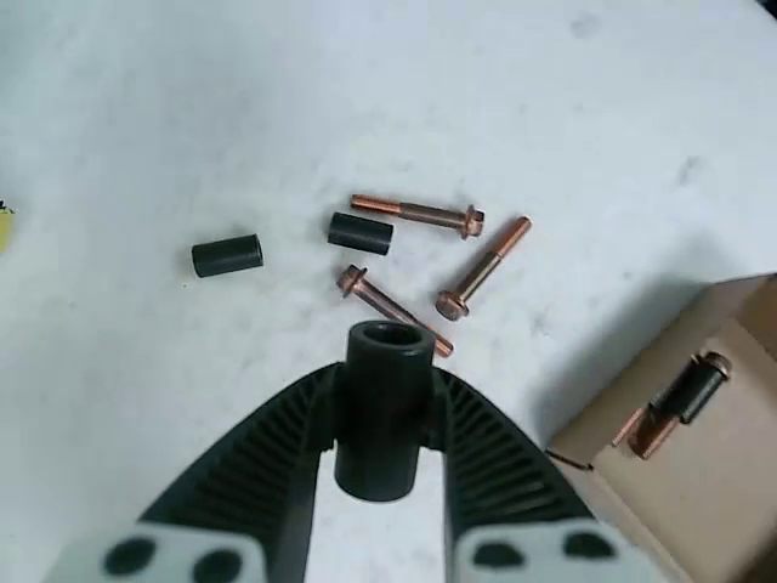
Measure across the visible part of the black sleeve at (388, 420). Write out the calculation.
Real span ≈ 4.1 cm
Edges: (380, 502), (398, 322)
Span in the image = √((398 − 380)² + (502 − 322)²) = 181 px
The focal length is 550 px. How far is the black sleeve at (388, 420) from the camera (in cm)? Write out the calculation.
Depth = focal length × real span ÷ span in the image = 550 × 4.1 ÷ 181 = 12.5 cm
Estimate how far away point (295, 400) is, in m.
0.112
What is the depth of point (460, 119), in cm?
30.8
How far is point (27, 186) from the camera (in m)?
0.276
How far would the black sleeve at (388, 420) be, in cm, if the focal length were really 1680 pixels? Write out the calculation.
Depth = focal length × real span ÷ span in the image = 1680 × 4.1 ÷ 181 = 38.1 cm
